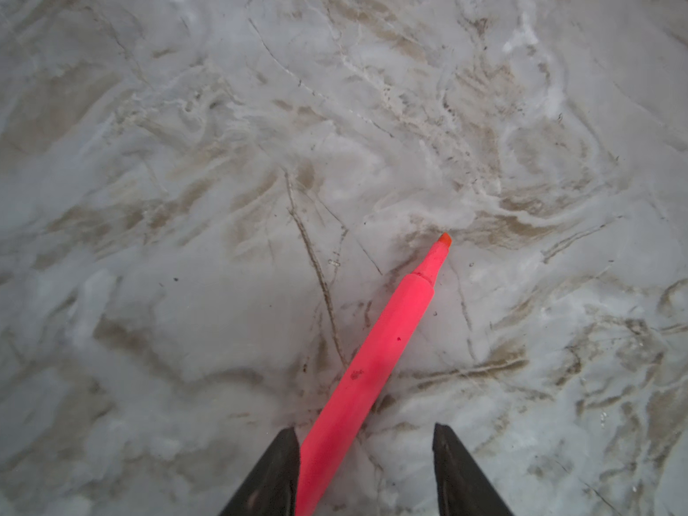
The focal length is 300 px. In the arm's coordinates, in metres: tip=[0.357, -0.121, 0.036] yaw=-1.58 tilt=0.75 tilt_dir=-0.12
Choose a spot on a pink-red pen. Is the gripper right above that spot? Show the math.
Pink-red pen: at (376, 361)
Where the gripper would land: (361, 436)
Offset right in the picture ≈ 0.006 m
Offset up in the picture ≈ 0.025 m
Picture right, in the arm's axes = (cos(yaw), sin(yaw)) = (cos(-1.58), sin(-1.58)) = (-0.009, -1.000)
Picture up, in the arm's axes = (-sin(yaw), cos(yaw)) = (1.000, -0.009)
Move = offset right · picture right + offset up · picture up = 0.006 · (-0.009, -1.000) + 0.025 · (1.000, -0.009) = (0.025, -0.006) m
New position = tip + move = (0.357, -0.121) + (0.025, -0.006) = (0.382, -0.127) m
Length of the move = √(0.025² + (-0.006)²) = 0.026 m
Lined up (within 0.02 m)? 0.026 ≥ 0.02, so no
